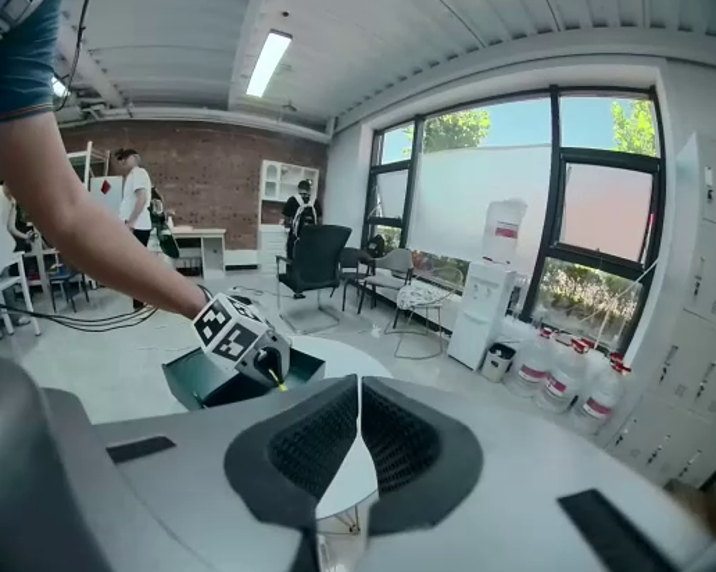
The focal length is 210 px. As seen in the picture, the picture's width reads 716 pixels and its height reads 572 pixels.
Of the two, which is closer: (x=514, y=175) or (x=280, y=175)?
(x=514, y=175)

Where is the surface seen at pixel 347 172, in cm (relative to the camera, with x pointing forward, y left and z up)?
(507.6, 27.8, 301.4)

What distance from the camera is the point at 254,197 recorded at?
507.1 centimetres

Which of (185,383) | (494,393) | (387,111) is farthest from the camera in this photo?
(387,111)

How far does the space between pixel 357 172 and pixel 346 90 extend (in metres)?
1.954

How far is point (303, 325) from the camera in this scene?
3.132 meters

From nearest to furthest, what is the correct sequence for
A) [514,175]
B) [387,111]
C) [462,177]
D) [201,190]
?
[514,175] < [462,177] < [387,111] < [201,190]

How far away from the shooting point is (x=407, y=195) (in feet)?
13.416

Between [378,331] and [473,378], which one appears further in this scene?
[378,331]

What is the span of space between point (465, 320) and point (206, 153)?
6632 mm

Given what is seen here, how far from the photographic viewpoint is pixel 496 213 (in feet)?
6.608

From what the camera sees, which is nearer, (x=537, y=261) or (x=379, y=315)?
(x=537, y=261)

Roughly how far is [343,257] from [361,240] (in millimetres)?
1635

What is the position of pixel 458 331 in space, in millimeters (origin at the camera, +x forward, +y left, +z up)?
(2499, -1280, -589)

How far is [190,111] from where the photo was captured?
10.203 feet

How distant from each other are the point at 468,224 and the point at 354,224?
2914mm

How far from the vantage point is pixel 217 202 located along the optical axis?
15.034ft

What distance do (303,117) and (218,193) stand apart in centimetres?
321.8

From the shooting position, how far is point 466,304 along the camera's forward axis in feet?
7.685

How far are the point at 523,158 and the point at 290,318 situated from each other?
14.359 ft

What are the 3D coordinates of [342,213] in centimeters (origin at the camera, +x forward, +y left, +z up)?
(554.5, 44.5, 202.2)

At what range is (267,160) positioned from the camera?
4.887 meters

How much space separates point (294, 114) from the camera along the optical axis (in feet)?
15.063
